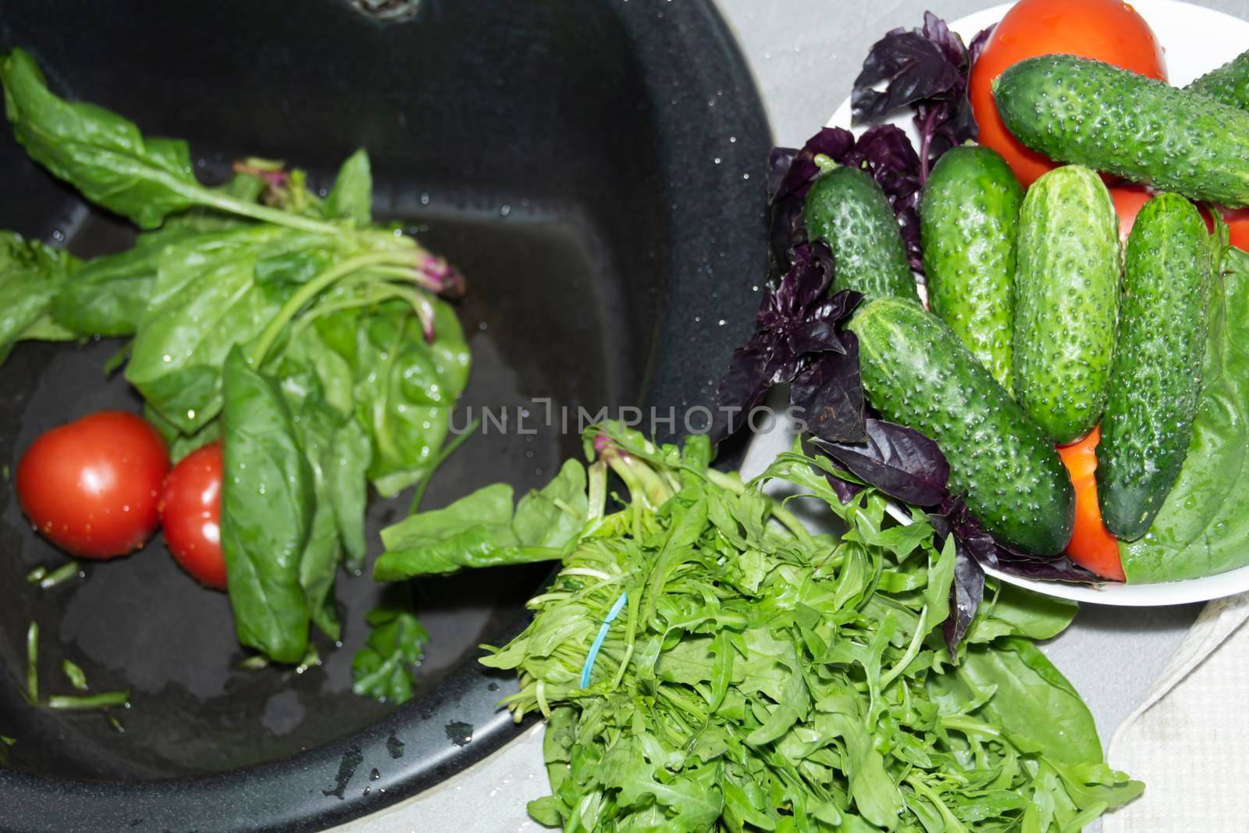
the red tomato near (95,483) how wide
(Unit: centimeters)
5.9 centimetres

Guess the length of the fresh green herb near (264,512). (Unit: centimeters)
11.9 centimetres

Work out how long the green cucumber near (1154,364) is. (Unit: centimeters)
10.5 centimetres

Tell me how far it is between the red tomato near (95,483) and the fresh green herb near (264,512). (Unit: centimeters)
8.5 centimetres

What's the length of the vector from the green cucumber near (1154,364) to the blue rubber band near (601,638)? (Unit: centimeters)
18.7 centimetres

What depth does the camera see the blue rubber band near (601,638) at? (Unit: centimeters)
49.6 centimetres

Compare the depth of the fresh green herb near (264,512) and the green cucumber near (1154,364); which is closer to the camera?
the green cucumber

